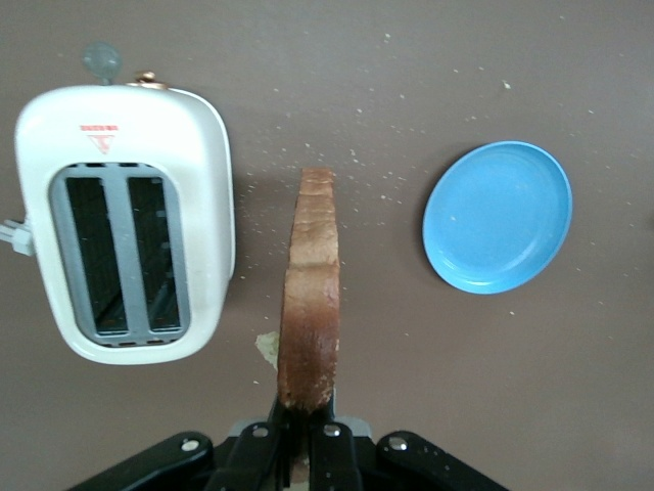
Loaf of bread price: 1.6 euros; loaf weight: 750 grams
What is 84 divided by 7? 84 divided by 7 is 12.
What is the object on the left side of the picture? A two-slot toaster
Identify the one closer to the camera: the toaster at (128, 220) or the slice at (311, 292). The slice.
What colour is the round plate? Bright blue
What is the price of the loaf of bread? The loaf of bread costs 1.6 euros.
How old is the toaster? Can't tell from the photo
